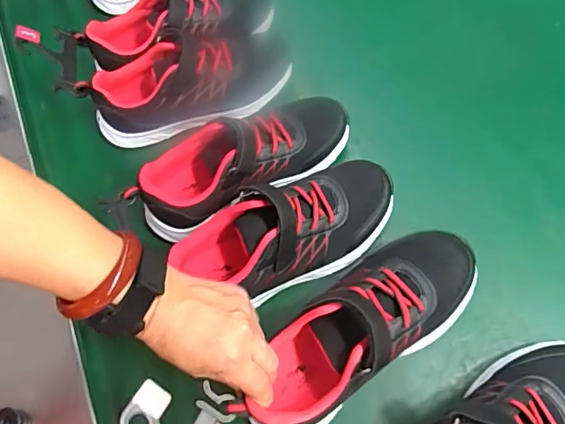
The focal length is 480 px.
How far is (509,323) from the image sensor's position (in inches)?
18.48

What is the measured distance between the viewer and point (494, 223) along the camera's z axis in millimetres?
524

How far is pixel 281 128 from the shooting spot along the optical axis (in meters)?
0.488

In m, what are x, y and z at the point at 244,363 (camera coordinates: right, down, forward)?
(-0.028, 0.108, 0.349)

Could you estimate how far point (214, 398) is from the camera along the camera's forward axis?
37.5 centimetres

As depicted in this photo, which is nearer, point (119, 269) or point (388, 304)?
point (119, 269)

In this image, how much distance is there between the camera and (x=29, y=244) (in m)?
0.283

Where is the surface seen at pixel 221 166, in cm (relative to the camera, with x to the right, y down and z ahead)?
(-5.9, -4.5, 45.8)

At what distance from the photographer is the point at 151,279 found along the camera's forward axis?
0.334 meters

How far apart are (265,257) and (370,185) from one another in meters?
0.134

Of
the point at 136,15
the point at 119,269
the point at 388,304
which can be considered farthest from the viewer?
the point at 136,15

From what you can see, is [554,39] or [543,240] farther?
[554,39]

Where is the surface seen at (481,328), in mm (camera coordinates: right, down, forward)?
(189, 109, 469)

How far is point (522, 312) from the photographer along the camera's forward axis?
1.556 ft

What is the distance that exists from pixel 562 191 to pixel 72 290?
0.494 metres

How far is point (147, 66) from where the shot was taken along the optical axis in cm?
54.5

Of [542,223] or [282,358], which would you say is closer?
[282,358]

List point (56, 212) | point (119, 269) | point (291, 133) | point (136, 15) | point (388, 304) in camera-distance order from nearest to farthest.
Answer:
point (56, 212) < point (119, 269) < point (388, 304) < point (291, 133) < point (136, 15)

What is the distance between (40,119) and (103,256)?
1.313ft

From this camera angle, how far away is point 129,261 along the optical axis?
0.340 metres

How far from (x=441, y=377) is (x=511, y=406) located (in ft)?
0.264

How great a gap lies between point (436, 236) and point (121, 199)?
0.293 meters

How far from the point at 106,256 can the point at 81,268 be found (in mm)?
20
